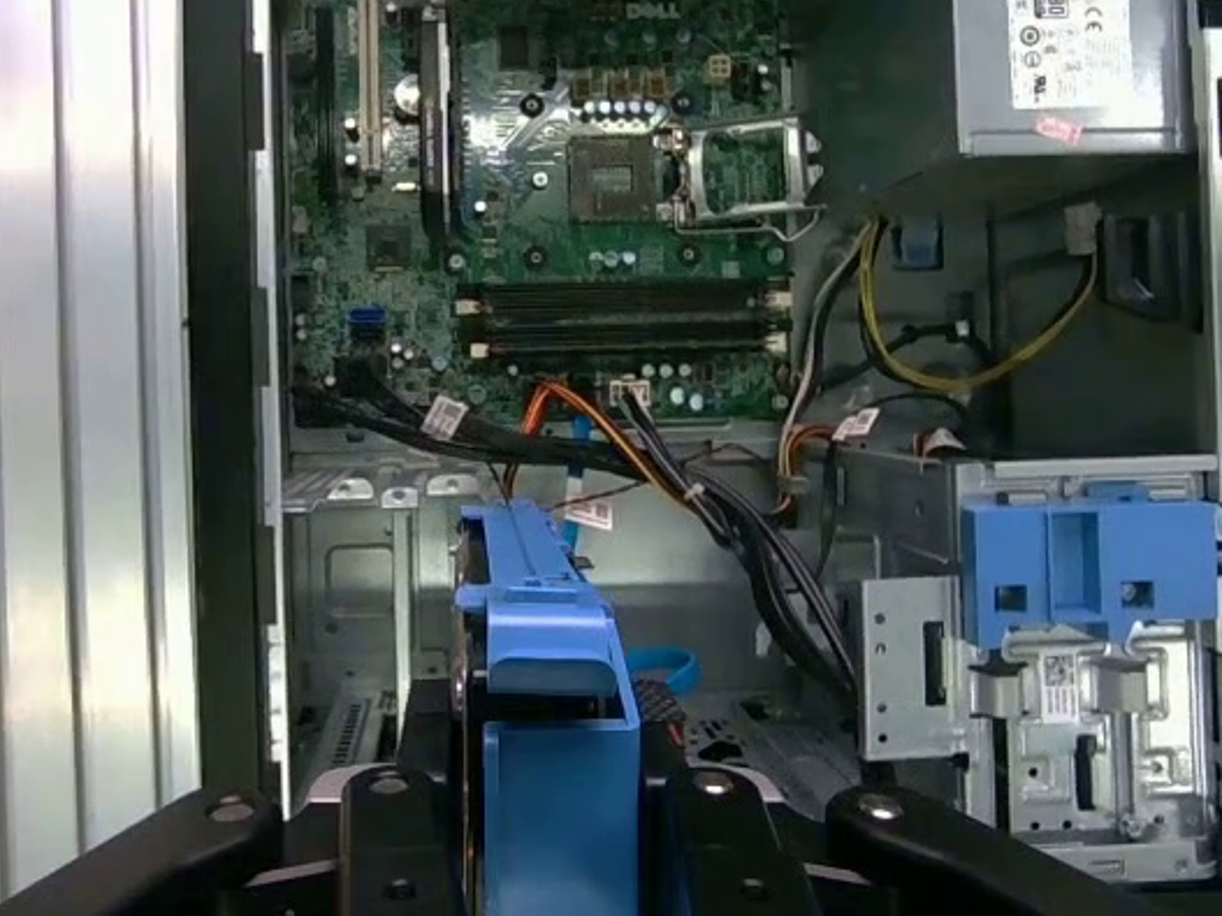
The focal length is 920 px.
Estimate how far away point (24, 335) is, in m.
0.46
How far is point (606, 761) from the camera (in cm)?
12.1
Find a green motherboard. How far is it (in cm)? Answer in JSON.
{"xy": [522, 161], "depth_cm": 45.2}
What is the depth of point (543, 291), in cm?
44.6
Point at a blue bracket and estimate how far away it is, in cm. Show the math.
Pixel: (1100, 562)
Opposite edges: (1085, 495), (1096, 633)
Apparent size = √((1096 − 1085)² + (633 − 495)²) = 138 px
Real size ≈ 4.7 cm
Distance = focal length × real size ÷ apparent size = 920 × 4.7 ÷ 138 = 31.3 cm
